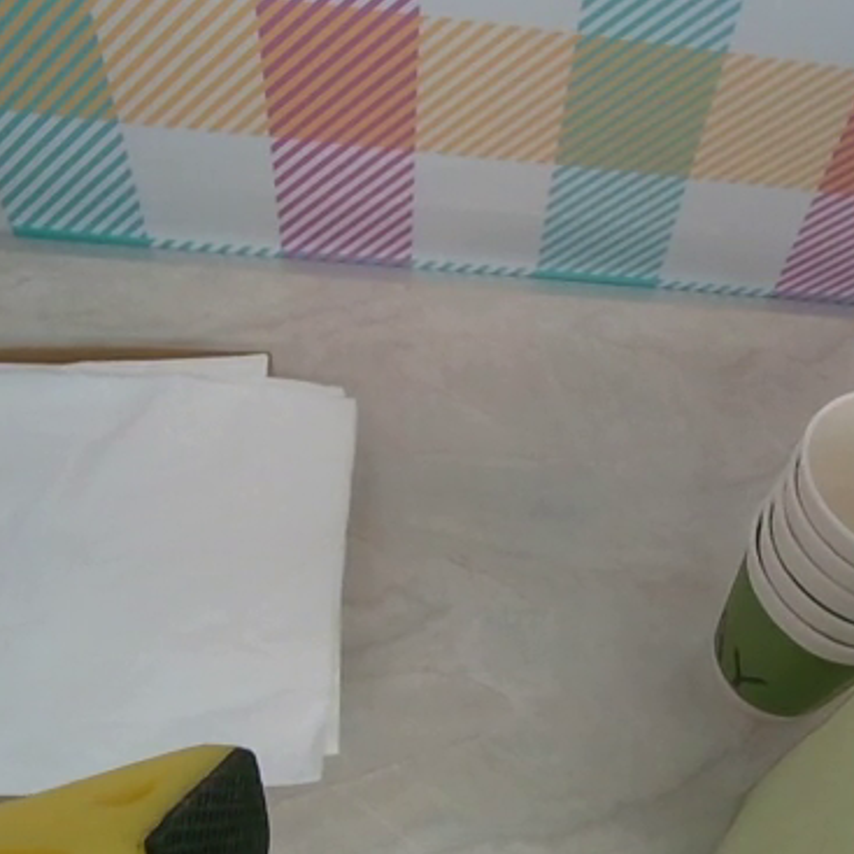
Question: Find: distance between gripper tips and the white sheet at (x=89, y=561).
Answer: 358 mm

